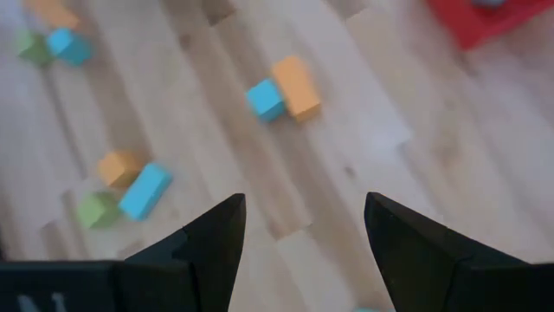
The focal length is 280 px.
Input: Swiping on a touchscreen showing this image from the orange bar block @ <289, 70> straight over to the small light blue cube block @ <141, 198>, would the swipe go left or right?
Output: Left.
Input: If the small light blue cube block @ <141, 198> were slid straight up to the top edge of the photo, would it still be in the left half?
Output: Yes.
